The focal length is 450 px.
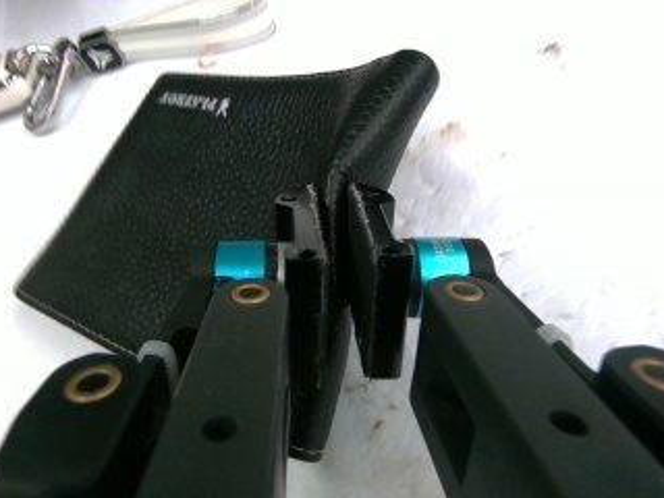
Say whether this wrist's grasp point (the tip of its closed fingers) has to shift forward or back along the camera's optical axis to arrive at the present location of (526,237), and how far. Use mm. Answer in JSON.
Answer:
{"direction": "forward", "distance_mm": 18}

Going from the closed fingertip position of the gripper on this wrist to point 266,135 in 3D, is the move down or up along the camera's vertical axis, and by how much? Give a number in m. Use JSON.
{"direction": "up", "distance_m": 0.039}

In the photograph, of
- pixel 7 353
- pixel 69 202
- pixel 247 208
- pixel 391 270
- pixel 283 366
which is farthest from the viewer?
pixel 69 202

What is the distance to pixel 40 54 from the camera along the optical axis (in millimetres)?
196

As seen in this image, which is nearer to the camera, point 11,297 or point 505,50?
point 11,297

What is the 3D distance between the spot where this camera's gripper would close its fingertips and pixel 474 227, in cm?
4.9

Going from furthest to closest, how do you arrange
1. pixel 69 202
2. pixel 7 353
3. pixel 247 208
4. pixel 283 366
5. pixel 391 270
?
1. pixel 69 202
2. pixel 7 353
3. pixel 247 208
4. pixel 391 270
5. pixel 283 366

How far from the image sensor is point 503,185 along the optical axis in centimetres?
14.0

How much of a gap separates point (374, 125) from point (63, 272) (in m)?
0.102

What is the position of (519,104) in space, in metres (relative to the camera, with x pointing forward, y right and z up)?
(0.155, 0.062, 0.048)

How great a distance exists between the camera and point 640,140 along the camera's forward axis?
0.141 m

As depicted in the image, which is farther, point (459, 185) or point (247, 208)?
point (459, 185)

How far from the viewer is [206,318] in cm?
6.7

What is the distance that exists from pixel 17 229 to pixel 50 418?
147 mm

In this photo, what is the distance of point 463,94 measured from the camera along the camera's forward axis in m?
0.161

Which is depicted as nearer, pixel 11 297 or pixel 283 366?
pixel 283 366

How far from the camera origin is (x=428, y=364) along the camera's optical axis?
0.077 m

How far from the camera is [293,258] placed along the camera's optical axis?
0.082 metres

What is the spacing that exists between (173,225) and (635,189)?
5.11 inches

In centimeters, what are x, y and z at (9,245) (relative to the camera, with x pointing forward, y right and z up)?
(16.0, -12.2, 0.1)

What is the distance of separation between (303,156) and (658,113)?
4.37 inches

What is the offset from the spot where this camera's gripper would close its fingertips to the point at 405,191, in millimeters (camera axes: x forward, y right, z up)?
(32, 24, 24)

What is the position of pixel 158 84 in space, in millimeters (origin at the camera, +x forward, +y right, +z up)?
(160, -63, 60)

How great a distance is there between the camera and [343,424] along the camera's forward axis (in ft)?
0.370

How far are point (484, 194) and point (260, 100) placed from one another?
74 mm

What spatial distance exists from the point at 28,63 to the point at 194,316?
191 mm

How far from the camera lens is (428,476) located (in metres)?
0.105
